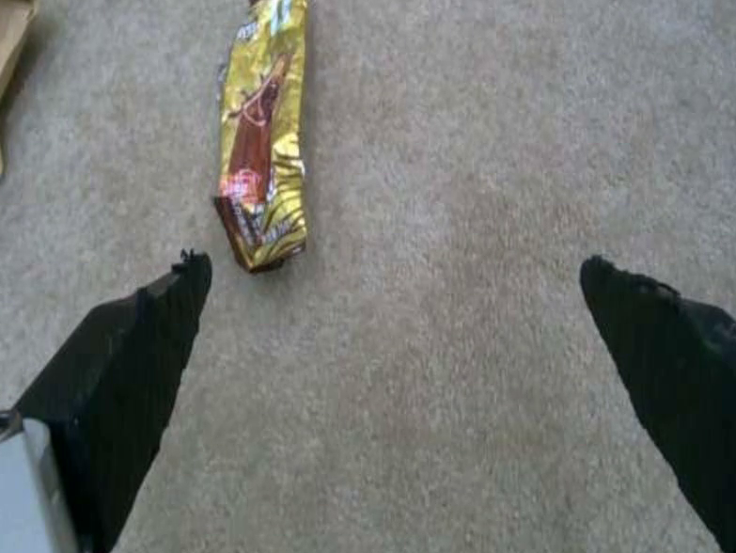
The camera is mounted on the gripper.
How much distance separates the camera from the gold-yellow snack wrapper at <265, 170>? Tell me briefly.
27.5 cm, roughly.
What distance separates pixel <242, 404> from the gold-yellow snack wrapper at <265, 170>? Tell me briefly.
Looks like 10.4 cm.
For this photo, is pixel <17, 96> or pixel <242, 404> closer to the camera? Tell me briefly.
Pixel <242, 404>, it seems.
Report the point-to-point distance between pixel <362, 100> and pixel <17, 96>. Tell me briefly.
Around 26.5 cm.
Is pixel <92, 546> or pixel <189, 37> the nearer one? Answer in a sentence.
The nearer one is pixel <92, 546>.
